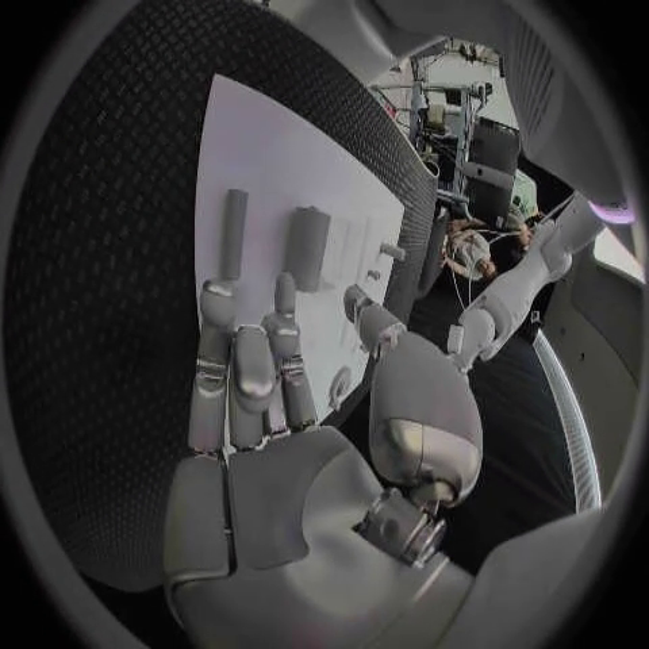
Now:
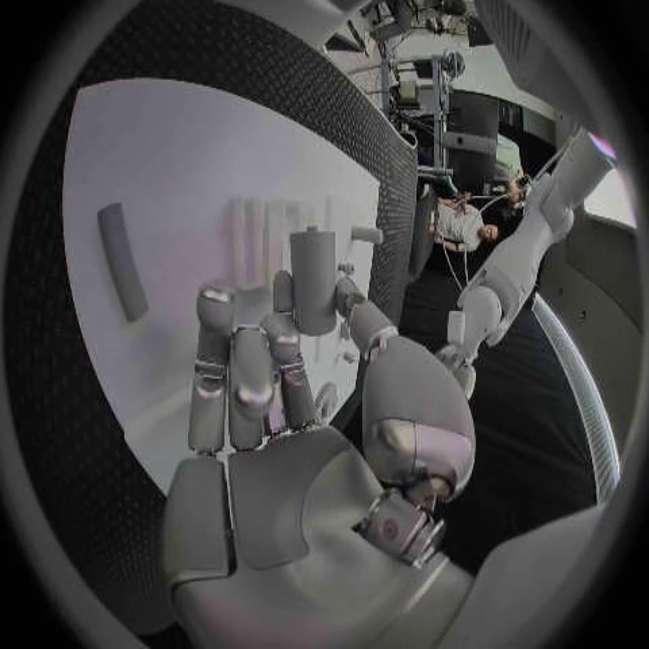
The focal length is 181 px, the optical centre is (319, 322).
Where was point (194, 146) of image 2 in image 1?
[293, 164]
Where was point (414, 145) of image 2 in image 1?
[436, 174]
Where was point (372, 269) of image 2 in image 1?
[389, 280]
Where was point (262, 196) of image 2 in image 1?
[328, 211]
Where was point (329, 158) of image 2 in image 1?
[371, 187]
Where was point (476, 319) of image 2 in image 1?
[473, 335]
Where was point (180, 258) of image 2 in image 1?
[274, 242]
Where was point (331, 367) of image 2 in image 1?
[349, 354]
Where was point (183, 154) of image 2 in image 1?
[285, 168]
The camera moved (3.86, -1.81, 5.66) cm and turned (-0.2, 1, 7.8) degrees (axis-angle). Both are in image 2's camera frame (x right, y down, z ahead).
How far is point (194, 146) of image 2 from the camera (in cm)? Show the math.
Same point in image 1: (293, 164)
Lens distortion: too large to triangulate
Depth by eye ≈ 7.7 cm
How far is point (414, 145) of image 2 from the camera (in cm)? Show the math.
Same point in image 1: (436, 174)
Lens distortion: too large to triangulate
Depth by eye ≈ 39.7 cm
